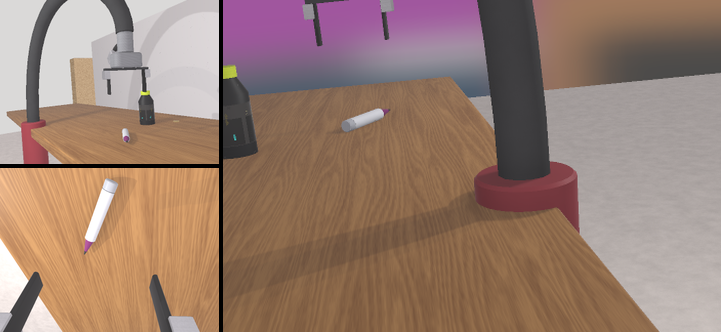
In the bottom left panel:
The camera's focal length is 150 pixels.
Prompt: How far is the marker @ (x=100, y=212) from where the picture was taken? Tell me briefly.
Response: Approximately 7.7 inches.

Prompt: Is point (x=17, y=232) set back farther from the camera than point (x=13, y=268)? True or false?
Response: False.

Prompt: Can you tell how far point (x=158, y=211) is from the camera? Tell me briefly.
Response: Looks like 8.2 inches.

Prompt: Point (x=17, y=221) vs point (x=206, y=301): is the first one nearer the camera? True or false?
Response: True.

